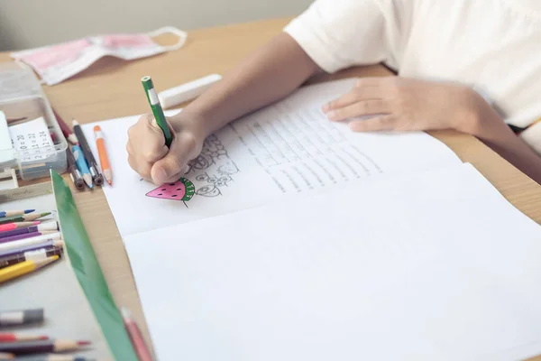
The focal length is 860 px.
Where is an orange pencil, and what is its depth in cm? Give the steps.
Position in the image: (103, 154)
Endpoints: (96, 125), (110, 184)
Apparent span = sqrt((110 - 96)^2 + (184 - 125)^2) = 61 px
True span: about 5.0 cm
Depth = focal length * true span / apparent span = 860 * 5.0 / 61 = 70.5 cm
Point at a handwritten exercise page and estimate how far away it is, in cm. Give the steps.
Position in the image: (264, 161)
Endpoints: (105, 188), (440, 142)
Apparent span = sqrt((440 - 105)^2 + (188 - 142)^2) = 338 px
True span: about 28.0 cm
Depth = focal length * true span / apparent span = 860 * 28.0 / 338 = 71.2 cm
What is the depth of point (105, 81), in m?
0.840
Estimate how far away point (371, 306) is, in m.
0.572
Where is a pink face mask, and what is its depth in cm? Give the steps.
Position in the image: (92, 50)
Endpoints: (14, 58), (186, 36)
Apparent span = sqrt((186 - 14)^2 + (58 - 36)^2) = 173 px
True span: about 17.7 cm
Depth = focal length * true span / apparent span = 860 * 17.7 / 173 = 88.0 cm
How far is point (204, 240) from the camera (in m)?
0.618
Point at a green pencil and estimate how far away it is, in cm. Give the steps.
Position in the image: (157, 108)
Endpoints: (144, 77), (170, 144)
Apparent span = sqrt((170 - 144)^2 + (144 - 77)^2) = 72 px
True span: about 5.5 cm
Depth = focal length * true span / apparent span = 860 * 5.5 / 72 = 65.7 cm
